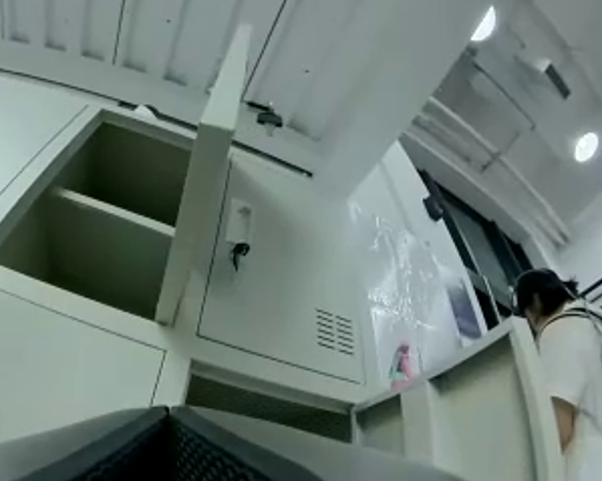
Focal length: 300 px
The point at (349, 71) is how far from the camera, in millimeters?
Approximately 1545 millimeters.
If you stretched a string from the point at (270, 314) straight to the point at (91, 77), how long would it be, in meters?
Estimated: 1.570 meters.
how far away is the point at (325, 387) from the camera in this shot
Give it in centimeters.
About 39.7 centimeters.
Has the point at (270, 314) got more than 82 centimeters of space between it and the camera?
Nope.
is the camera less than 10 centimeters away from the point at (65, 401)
Nope.
